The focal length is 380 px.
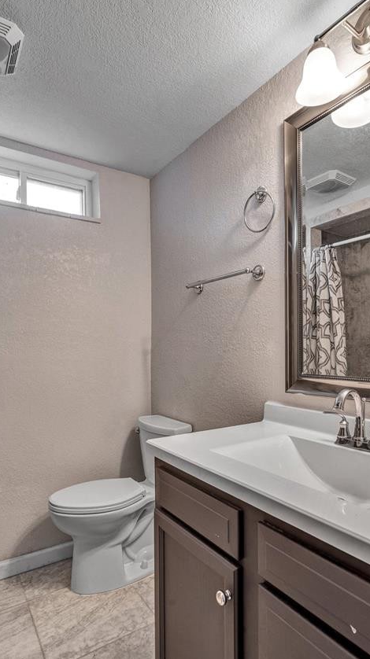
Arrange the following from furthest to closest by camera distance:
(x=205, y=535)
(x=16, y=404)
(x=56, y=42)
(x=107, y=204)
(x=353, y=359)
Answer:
(x=107, y=204) > (x=16, y=404) > (x=56, y=42) > (x=353, y=359) > (x=205, y=535)

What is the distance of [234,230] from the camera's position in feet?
5.76

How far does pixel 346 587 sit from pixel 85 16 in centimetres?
174

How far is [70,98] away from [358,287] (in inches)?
57.7

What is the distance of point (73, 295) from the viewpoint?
7.20 feet

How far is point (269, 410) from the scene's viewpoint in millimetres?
1442

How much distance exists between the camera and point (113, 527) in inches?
67.6

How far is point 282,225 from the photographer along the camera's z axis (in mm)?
1485

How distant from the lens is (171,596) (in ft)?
3.50

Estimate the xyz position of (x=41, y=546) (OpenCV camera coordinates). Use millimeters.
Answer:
(-774, 1173, 2028)

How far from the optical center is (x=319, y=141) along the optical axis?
1.35 m

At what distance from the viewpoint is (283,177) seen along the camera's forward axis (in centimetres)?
149

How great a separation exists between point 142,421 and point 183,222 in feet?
3.77

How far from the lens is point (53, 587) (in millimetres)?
1819

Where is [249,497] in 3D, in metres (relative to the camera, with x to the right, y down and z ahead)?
(0.13, 0.35, 0.78)

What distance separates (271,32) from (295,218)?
62cm

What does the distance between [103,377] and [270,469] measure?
1468 millimetres

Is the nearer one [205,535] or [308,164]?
[205,535]

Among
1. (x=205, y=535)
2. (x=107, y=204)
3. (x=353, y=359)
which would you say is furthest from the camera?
(x=107, y=204)

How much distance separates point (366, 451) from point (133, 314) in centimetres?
169

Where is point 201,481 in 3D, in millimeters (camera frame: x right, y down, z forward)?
(42, 394, 966)
